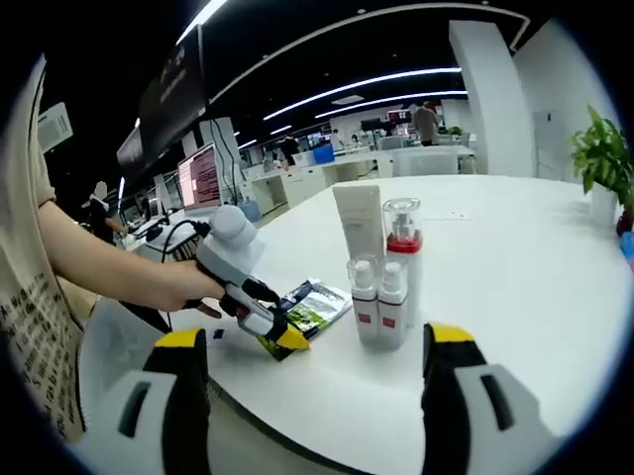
[request] From where this photo was taken, how far away is the spot at pixel (443, 243)?
[reply] about 0.386 meters
[request] Which has the larger depth value, the spot at pixel (209, 230) or the spot at pixel (463, 89)?
[reply] the spot at pixel (463, 89)
[request] Identify the one closer to the camera: the spot at pixel (261, 393) or the spot at pixel (283, 199).
[reply] the spot at pixel (261, 393)
[request] Give me the range from the camera to the spot at pixel (322, 272).
[reply] about 0.420 meters
[request] How much is the distance from the spot at pixel (443, 243) to the spot at pixel (261, 393)?
[reply] about 0.431 meters
